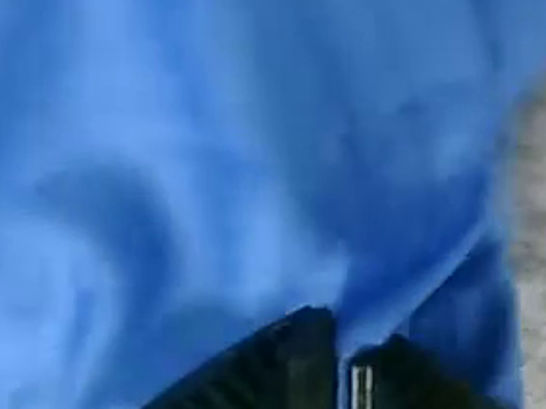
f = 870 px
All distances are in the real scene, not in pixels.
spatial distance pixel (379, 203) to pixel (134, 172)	0.039 metres
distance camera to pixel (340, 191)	0.132 metres
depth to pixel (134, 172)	0.141 metres
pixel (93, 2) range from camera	0.127 metres
